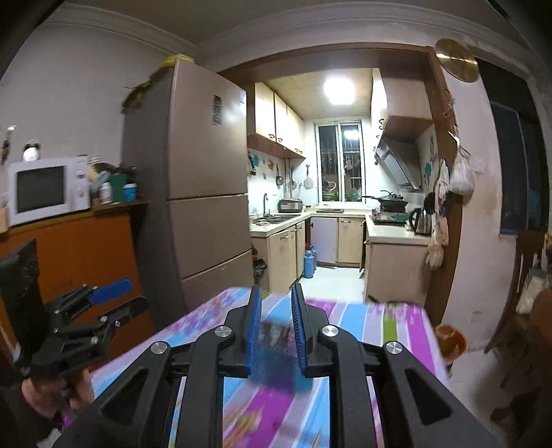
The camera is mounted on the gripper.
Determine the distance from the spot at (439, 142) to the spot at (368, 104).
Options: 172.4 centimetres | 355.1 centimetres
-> 172.4 centimetres
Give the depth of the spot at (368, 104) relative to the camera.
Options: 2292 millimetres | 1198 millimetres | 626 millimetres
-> 2292 millimetres
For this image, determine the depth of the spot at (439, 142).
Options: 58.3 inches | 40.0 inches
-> 40.0 inches
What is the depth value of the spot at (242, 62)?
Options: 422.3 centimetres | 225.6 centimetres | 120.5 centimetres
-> 120.5 centimetres
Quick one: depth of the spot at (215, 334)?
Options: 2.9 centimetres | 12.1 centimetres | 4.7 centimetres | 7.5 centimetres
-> 7.5 centimetres
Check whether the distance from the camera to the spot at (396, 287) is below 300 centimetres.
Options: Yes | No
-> Yes
